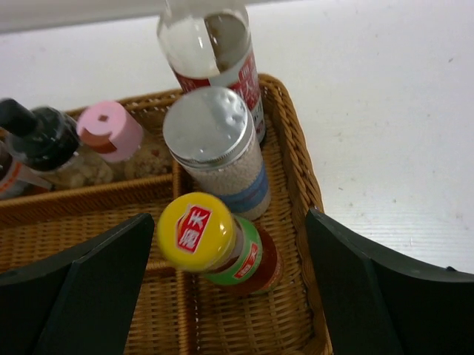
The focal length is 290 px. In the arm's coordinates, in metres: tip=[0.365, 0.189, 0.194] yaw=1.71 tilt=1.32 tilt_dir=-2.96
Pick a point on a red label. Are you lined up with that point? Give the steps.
Red label: pixel (191, 225)
Where the gripper would land if lowered straight down: (228, 217)
Gap right in the image ≈ -0.010 m
Gap up in the image ≈ -0.012 m
Image right, in the arm's axes = (cos(yaw), sin(yaw)) = (cos(1.71), sin(1.71)) = (-0.139, 0.990)
Image up, in the arm's axes = (-sin(yaw), cos(yaw)) = (-0.990, -0.139)
Move = gap right * image right + gap up * image up = -0.010 * (-0.139, 0.990) + (-0.012) * (-0.990, -0.139) = (0.013, -0.008) m
Goal = tip + move = (0.365, 0.189) + (0.013, -0.008) = (0.378, 0.181) m
Distance to move = sqrt(0.013^2 + (-0.008)^2) = 0.015 m
Lined up (within 0.02 m)? 0.015 < 0.02, so yes
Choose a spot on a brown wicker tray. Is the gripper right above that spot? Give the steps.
Brown wicker tray: pixel (183, 316)
Where the gripper would land if lowered straight down: (228, 217)
Gap right in the image ≈ -0.060 m
Gap up in the image ≈ -0.045 m
Image right, in the arm's axes = (cos(yaw), sin(yaw)) = (cos(1.71), sin(1.71)) = (-0.139, 0.990)
Image up, in the arm's axes = (-sin(yaw), cos(yaw)) = (-0.990, -0.139)
Move = gap right * image right + gap up * image up = -0.060 * (-0.139, 0.990) + (-0.045) * (-0.990, -0.139) = (0.053, -0.053) m
Goal = tip + move = (0.365, 0.189) + (0.053, -0.053) = (0.418, 0.136) m
Distance to move = sqrt(0.053^2 + (-0.053)^2) = 0.075 m
Lined up (within 0.02 m)? 0.075 >= 0.02, so no
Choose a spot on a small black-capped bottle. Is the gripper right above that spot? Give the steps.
Small black-capped bottle: pixel (41, 140)
Where the gripper would land if lowered straight down: (228, 217)
Gap right in the image ≈ -0.178 m
Gap up in the image ≈ 0.095 m
Image right, in the arm's axes = (cos(yaw), sin(yaw)) = (cos(1.71), sin(1.71)) = (-0.139, 0.990)
Image up, in the arm's axes = (-sin(yaw), cos(yaw)) = (-0.990, -0.139)
Move = gap right * image right + gap up * image up = -0.178 * (-0.139, 0.990) + 0.095 * (-0.990, -0.139) = (-0.069, -0.189) m
Goal = tip + move = (0.365, 0.189) + (-0.069, -0.189) = (0.296, 0.000) m
Distance to move = sqrt((-0.069)^2 + (-0.189)^2) = 0.201 m
Lined up (within 0.02 m)? 0.201 >= 0.02, so no
